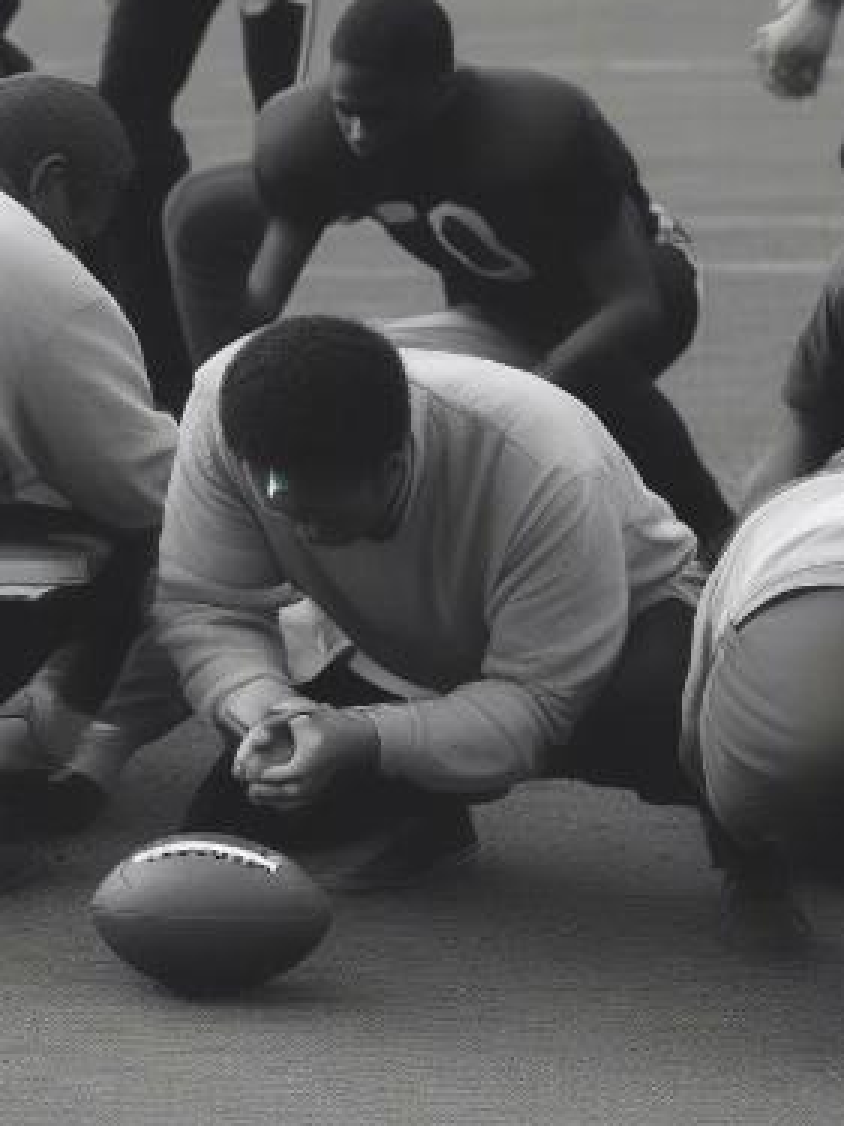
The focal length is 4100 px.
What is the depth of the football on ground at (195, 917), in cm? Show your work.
Edge pixels: (89, 917), (331, 917)
Actual size: about 35.1 cm
Size in pixels = 331 - 89 = 242 px
Distance from the camera = focal length * actual size / size in pixels = 4100 * 35.1 / 242 = 594.7 cm
